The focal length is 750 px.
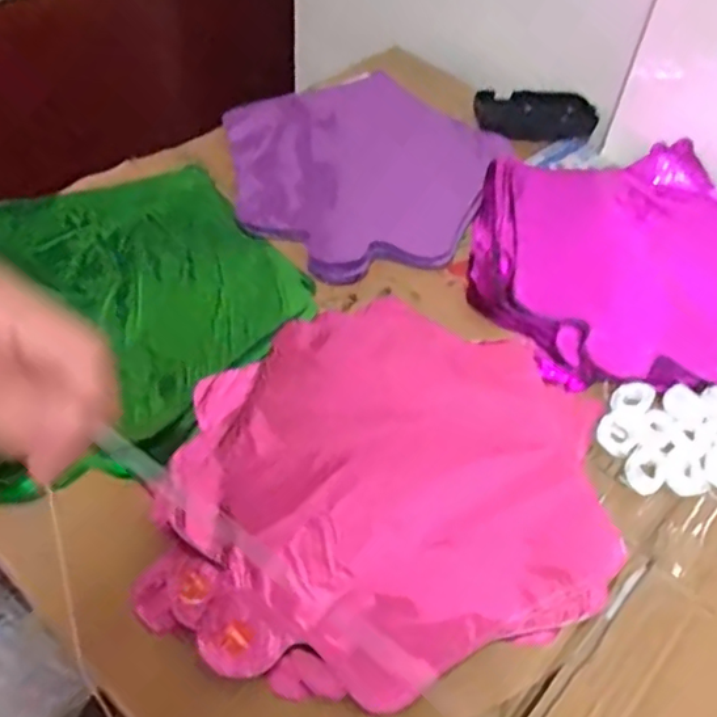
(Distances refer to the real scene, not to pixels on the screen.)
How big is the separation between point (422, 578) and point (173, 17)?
87.6 cm

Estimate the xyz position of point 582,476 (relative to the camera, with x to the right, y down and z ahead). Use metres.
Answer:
(0.133, 0.070, 0.444)

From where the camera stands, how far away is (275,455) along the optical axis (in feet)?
1.438

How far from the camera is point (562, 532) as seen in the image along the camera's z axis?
41.8 centimetres

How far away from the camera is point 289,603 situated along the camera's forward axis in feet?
1.243

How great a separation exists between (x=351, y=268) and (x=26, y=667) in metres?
0.539

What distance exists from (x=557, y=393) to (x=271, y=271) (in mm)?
214

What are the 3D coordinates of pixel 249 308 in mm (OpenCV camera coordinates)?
(-73, -34, 508)

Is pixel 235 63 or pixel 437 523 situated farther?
pixel 235 63

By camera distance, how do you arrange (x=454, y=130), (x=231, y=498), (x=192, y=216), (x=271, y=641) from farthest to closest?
1. (x=454, y=130)
2. (x=192, y=216)
3. (x=231, y=498)
4. (x=271, y=641)

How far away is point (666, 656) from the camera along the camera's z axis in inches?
15.22

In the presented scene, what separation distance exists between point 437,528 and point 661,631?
0.128 meters

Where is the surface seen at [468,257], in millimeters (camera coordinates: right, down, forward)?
(84, -77, 570)

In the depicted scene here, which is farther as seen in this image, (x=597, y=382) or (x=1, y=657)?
(x=1, y=657)

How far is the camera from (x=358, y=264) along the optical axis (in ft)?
1.822

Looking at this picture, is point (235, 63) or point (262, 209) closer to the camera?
point (262, 209)

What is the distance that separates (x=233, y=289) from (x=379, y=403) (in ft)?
0.443

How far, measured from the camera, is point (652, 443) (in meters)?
0.464

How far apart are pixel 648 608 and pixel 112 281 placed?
0.395m

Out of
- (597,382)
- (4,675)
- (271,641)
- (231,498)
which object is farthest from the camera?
(4,675)

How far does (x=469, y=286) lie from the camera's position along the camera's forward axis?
0.549 m

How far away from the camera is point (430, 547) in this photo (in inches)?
16.07

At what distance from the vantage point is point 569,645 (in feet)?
1.276
